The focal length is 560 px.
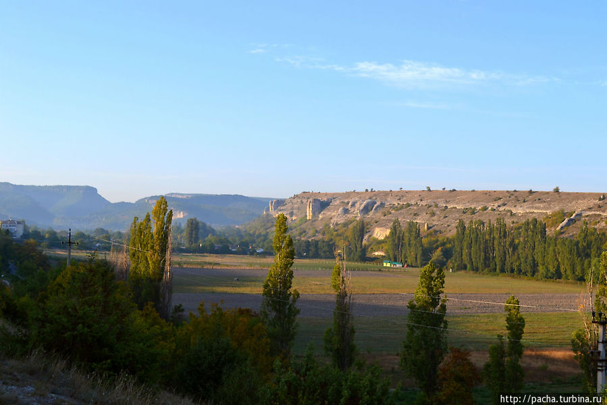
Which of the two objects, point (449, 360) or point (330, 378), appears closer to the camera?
point (330, 378)

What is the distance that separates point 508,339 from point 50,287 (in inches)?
902

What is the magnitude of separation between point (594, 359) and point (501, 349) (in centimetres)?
440

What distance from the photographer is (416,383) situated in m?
28.6

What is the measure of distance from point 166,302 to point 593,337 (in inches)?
1036

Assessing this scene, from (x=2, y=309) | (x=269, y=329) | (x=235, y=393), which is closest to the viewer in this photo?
(x=235, y=393)

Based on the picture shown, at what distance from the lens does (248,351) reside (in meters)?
22.6

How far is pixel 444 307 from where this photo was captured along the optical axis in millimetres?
30016

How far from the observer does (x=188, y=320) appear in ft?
150

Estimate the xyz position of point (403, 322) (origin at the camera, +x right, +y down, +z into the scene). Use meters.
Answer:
(9.82, 11.75, 54.97)

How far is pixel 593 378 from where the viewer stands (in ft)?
78.4

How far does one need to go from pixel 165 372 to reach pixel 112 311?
16.3 ft

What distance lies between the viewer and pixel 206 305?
2418 inches

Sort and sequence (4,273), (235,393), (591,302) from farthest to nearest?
1. (4,273)
2. (591,302)
3. (235,393)

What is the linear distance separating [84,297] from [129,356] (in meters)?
2.06

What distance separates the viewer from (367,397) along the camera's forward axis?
12.8 meters

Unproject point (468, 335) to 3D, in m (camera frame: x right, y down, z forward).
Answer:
(14.01, 11.31, 47.56)

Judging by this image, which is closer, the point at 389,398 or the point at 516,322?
the point at 389,398

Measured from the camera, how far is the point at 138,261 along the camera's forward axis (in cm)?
4222

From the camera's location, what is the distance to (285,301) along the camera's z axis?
1308 inches

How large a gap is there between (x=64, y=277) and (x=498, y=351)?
2165 centimetres

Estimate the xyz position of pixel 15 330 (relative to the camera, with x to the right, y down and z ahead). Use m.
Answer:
(-8.69, 3.87, 16.89)

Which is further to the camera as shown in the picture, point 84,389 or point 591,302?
point 591,302
